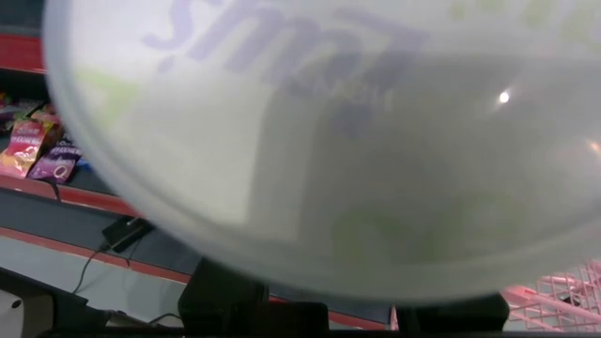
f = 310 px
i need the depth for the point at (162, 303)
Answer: About 105.3 cm
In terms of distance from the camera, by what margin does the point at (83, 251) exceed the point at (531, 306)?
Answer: About 70.6 cm
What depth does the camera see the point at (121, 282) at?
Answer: About 108.8 cm
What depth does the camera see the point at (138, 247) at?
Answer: About 107.6 cm
